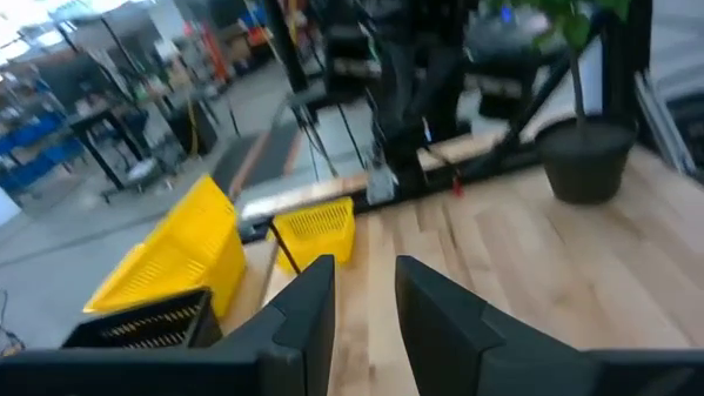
which way to nudge the arm for the black basket at (x=175, y=322), left or right -> Left, that's it.
The yellow basket at (x=188, y=259): how far in front of the fingers, along the direction the hand points? -> Estimated 26.8 cm.
Wrist camera view: which way, up or down, to aim the gripper at the black basket at (x=175, y=322)? -> Down from the camera's view.
is the gripper right of the yellow basket at (x=188, y=259) -> yep
Looking down the gripper's axis, how far ahead of the tips is the black basket at (x=175, y=322)? -> That'd be 21.2 cm.
